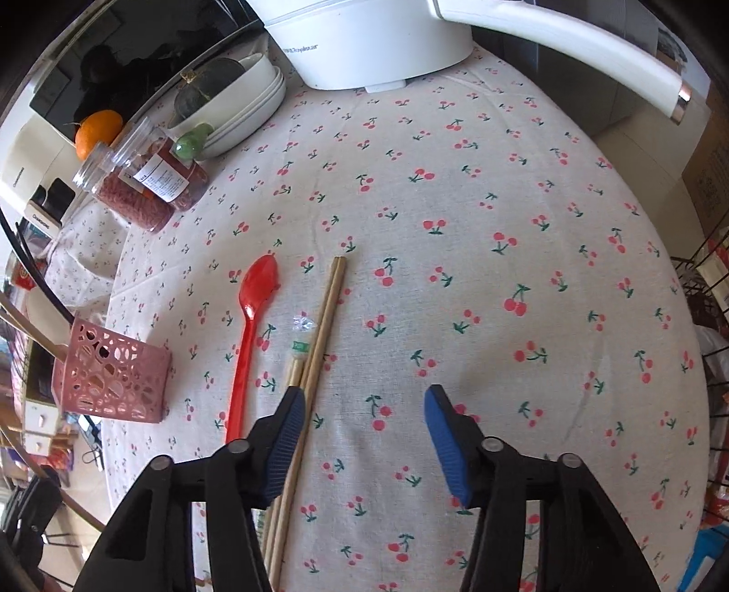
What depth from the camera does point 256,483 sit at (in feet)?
0.212

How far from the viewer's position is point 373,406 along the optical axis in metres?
0.138

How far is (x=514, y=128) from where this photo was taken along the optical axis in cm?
16.0

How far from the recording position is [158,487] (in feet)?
0.166

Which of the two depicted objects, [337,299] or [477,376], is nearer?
[477,376]

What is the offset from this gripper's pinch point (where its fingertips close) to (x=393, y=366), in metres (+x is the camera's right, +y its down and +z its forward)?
(0.013, -0.013, 0.012)

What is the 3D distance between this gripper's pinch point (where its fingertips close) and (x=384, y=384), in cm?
1.4

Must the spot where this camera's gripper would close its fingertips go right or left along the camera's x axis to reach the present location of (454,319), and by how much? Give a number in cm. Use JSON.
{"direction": "right", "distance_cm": 4.4}

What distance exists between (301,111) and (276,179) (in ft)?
0.379

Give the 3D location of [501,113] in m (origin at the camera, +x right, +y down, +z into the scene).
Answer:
(0.113, -0.173, 0.167)

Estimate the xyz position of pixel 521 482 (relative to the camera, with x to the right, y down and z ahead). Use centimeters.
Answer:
(4.1, 4.3, 5.7)

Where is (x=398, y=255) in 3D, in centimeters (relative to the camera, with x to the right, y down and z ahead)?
(1.9, -3.8, 15.9)

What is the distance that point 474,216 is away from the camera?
0.496 feet

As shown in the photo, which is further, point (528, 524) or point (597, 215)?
point (597, 215)

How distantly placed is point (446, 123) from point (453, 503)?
25.8cm

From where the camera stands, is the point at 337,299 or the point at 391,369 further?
the point at 337,299

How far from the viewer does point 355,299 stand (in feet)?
0.523

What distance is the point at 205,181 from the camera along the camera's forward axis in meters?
0.254

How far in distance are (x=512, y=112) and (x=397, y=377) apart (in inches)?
9.19

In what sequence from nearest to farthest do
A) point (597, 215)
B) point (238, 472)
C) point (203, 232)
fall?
point (238, 472) < point (597, 215) < point (203, 232)

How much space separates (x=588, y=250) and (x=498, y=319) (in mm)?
75

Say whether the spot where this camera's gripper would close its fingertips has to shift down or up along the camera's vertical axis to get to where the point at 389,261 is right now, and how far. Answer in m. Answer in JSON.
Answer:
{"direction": "up", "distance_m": 0.070}

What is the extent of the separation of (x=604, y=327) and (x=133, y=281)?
44.7 cm

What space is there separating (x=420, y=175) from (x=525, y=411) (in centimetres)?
15.9

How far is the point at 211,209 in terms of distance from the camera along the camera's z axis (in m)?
0.237

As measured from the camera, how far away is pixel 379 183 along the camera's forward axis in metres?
0.180

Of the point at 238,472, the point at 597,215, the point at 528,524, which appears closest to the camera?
the point at 238,472
